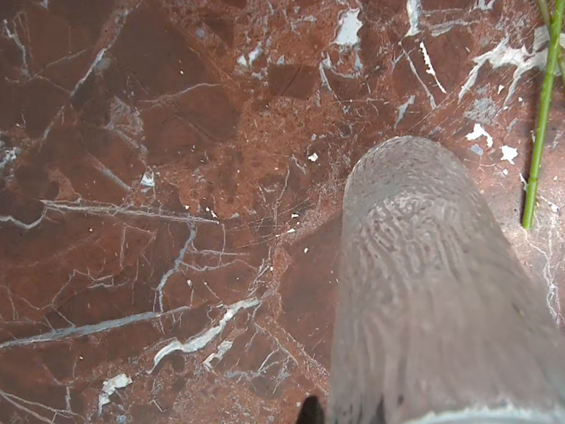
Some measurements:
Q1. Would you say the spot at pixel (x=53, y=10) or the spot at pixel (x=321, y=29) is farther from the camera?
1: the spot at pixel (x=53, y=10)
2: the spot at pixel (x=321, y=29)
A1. 1

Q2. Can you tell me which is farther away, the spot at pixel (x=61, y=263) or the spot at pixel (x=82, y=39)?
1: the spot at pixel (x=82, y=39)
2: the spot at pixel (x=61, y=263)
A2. 2

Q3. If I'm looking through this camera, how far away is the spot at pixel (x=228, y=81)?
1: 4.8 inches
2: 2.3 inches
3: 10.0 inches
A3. 3

